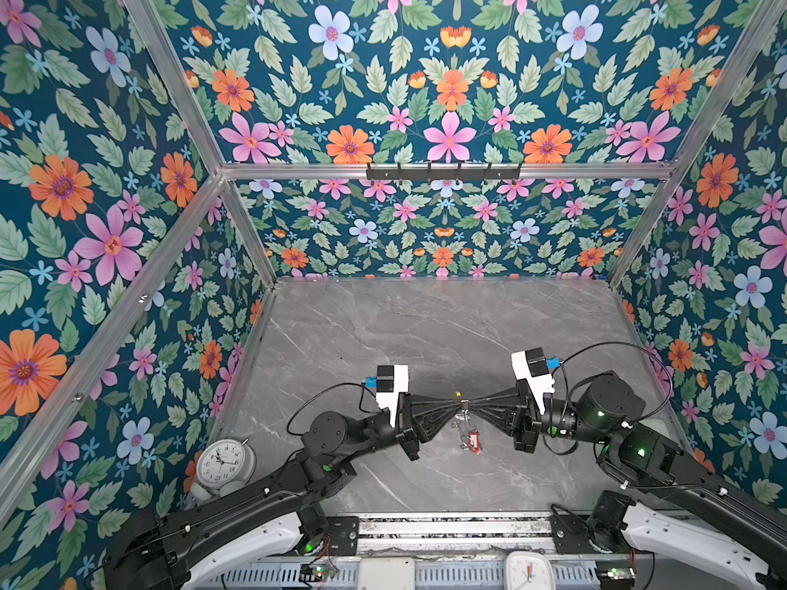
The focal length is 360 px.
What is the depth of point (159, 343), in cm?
77.6
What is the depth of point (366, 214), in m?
1.077
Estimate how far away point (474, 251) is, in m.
1.191
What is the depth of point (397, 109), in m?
0.844
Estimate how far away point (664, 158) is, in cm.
94.2
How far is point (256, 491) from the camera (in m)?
0.504
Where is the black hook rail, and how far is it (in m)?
(460, 173), 0.933 m
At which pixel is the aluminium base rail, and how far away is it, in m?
(385, 535), 0.769 m
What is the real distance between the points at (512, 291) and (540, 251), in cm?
16.0
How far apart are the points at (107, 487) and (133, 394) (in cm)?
16.6
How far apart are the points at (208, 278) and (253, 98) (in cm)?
45.3
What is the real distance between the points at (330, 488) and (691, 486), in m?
0.498
